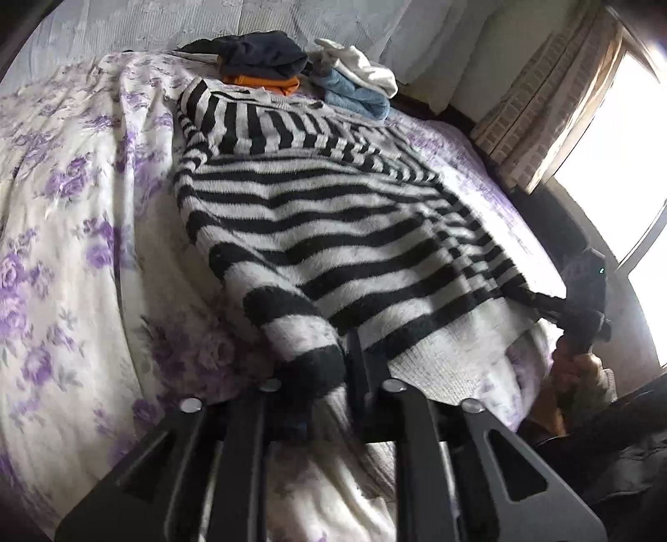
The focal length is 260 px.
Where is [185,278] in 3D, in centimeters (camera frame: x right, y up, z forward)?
(-7.4, -0.2, 11.5)

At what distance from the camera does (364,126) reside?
0.39 meters

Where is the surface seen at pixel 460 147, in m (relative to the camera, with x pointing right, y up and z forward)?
(0.431, 0.424, 0.706)

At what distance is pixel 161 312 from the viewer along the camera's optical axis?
101mm

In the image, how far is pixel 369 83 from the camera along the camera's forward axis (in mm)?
448

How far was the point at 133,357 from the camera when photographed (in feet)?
0.27

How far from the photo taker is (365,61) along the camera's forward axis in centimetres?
40.9

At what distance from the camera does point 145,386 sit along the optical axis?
7.9cm

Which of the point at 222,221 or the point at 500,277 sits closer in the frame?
the point at 222,221

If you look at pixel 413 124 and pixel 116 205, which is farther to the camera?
pixel 413 124

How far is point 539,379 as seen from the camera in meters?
0.17

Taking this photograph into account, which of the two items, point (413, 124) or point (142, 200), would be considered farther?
point (413, 124)

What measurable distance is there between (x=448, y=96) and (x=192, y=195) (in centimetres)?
116.1

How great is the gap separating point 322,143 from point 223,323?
227mm

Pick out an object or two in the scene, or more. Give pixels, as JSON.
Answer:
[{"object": "bright window", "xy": [616, 138]}]

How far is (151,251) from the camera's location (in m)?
0.11

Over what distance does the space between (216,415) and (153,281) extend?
0.08 meters

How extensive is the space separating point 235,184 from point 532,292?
0.34 meters
